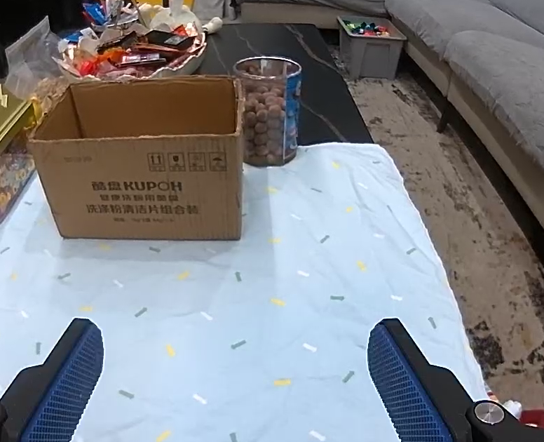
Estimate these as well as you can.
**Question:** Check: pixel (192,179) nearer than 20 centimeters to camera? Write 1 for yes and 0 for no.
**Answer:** 0

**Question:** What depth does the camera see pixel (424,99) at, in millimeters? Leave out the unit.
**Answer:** 1713

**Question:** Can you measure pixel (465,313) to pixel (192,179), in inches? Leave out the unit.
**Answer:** 29.7

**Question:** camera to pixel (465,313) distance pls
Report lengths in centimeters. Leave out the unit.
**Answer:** 91.6

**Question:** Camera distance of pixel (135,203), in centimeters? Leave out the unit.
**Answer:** 46.7

